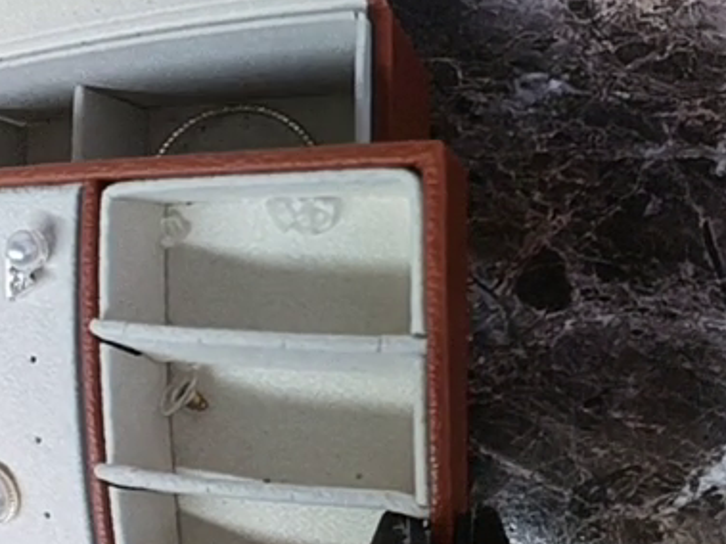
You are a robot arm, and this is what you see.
The surface at (x=50, y=338) lies at a distance from the surface at (x=73, y=437) of about 1.7cm.
The surface at (x=508, y=92) is farther from the camera than the surface at (x=73, y=437) by 7.3cm.
Measured point to point, the surface at (x=219, y=89) and the surface at (x=508, y=92) are 8.2cm apart.
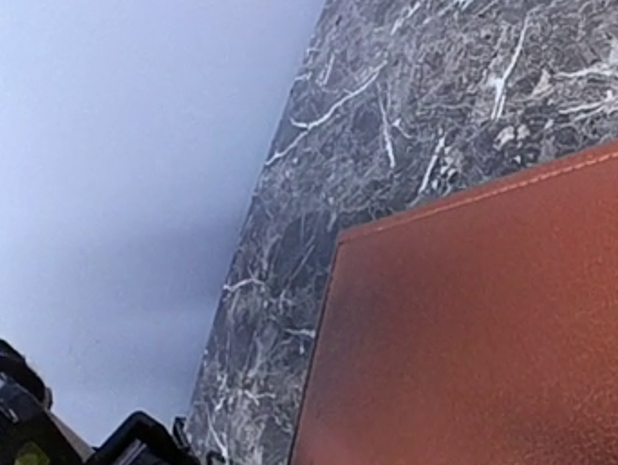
The surface at (x=506, y=351) lies at a distance from the surface at (x=94, y=256) of about 70.6cm.
The surface at (x=94, y=256) is farther from the camera than the surface at (x=290, y=424) by 30.9cm.
Measured point to point, the surface at (x=290, y=424) and the surface at (x=414, y=37) are 31.8cm apart.
